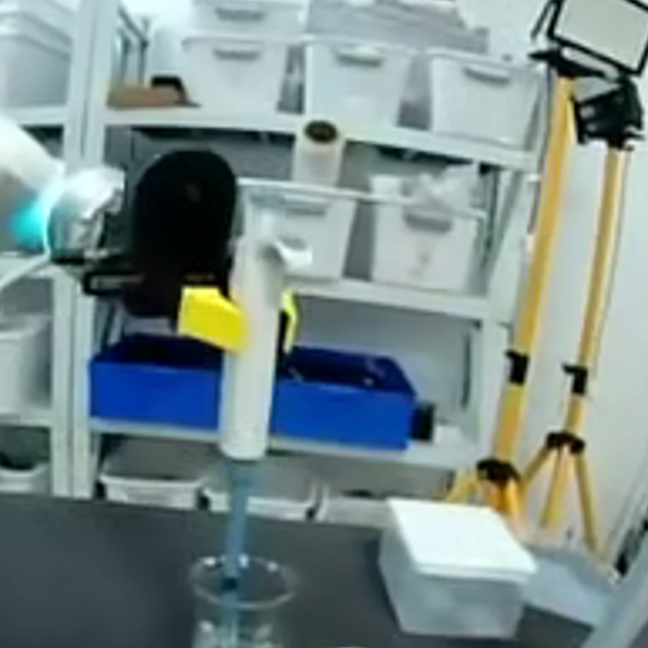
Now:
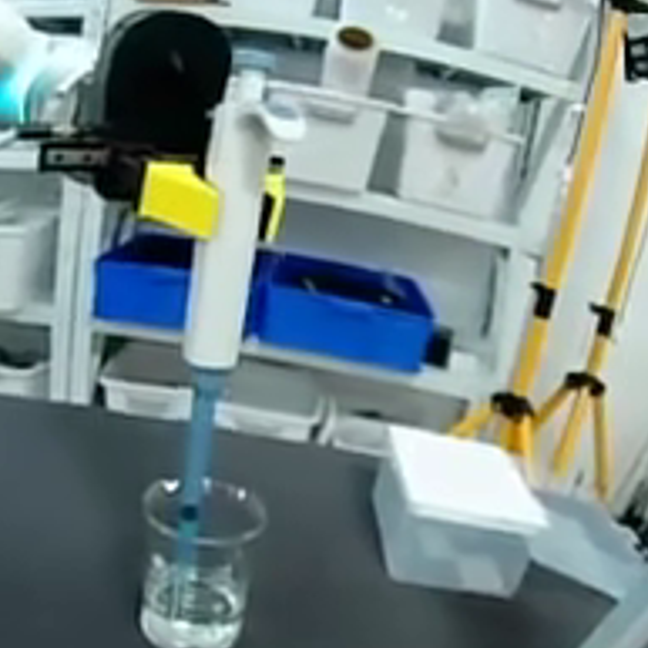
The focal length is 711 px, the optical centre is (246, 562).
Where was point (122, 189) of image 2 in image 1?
[152, 308]
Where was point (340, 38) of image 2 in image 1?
[307, 133]
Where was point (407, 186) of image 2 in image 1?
[381, 269]
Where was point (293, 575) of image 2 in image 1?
[316, 636]
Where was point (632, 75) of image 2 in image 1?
[584, 137]
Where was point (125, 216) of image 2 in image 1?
[114, 319]
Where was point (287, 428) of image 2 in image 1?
[286, 511]
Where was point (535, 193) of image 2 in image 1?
[501, 263]
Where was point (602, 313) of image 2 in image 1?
[575, 373]
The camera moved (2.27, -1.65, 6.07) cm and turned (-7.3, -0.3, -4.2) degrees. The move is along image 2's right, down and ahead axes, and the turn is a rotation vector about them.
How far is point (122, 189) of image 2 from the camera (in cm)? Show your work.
Same point in image 1: (152, 308)
Lens distortion: too large to triangulate
Depth by eye ~ 32.8 cm
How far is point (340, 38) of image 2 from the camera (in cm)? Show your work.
Same point in image 1: (307, 133)
Lens distortion: too large to triangulate
Depth by eye ~ 119.2 cm
